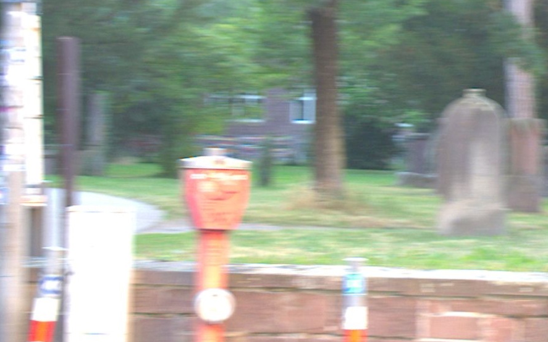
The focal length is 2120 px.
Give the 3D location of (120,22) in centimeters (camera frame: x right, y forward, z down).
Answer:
(-419, 5809, -404)

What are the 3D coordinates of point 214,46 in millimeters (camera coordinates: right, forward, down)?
(-1693, 59718, -3484)

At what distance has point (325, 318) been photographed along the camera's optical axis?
40.2ft

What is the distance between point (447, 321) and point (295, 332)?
2.89 feet

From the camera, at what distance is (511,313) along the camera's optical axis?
1209cm

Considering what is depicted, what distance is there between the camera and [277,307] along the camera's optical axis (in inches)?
484

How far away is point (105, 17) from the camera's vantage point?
184 feet

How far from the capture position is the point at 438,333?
1218 centimetres

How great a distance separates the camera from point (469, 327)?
39.9 ft

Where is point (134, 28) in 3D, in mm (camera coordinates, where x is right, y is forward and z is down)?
(-3616, 55230, -3674)

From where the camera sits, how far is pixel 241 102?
58.3 meters

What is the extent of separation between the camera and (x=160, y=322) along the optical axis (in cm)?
1243

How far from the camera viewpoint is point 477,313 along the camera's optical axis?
12.1m
